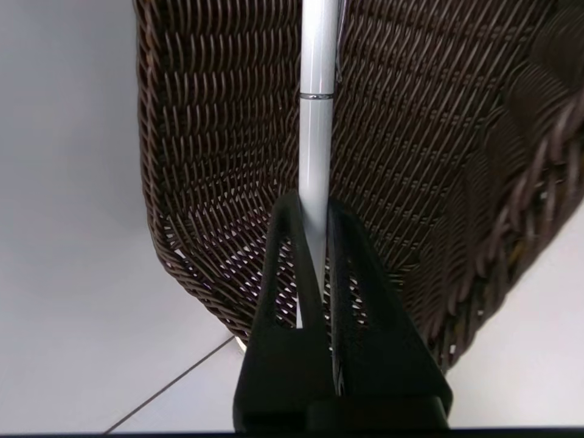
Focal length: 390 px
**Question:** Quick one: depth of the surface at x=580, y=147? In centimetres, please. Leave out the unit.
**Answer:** 10.0

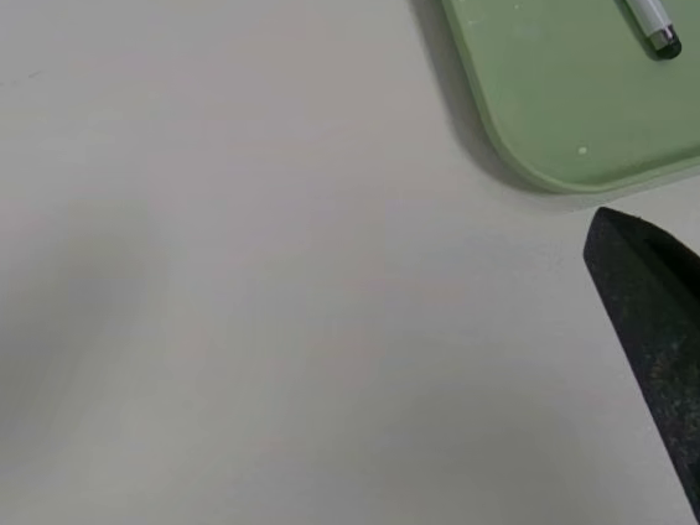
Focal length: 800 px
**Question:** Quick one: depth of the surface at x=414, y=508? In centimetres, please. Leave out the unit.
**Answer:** 27.0

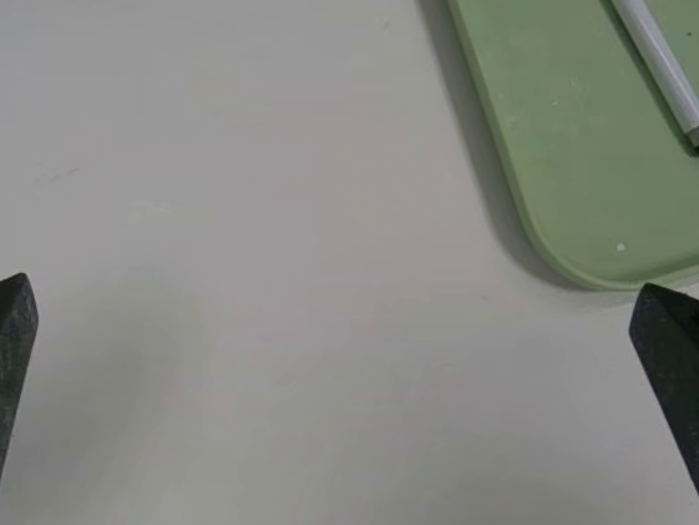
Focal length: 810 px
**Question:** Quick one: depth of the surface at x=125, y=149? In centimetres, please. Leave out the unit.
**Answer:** 27.8

